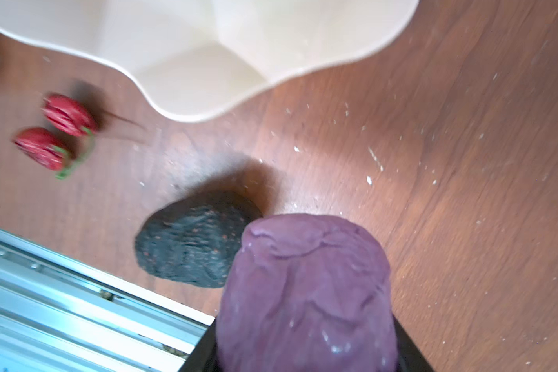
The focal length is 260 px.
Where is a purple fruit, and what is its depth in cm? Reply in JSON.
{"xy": [308, 286], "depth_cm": 6.6}
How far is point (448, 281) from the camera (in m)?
0.209
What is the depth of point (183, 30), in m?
0.148
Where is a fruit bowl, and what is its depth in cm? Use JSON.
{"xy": [195, 33], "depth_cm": 14.9}
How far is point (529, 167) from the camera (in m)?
0.184
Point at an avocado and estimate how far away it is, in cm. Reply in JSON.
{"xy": [195, 245], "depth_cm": 15.0}
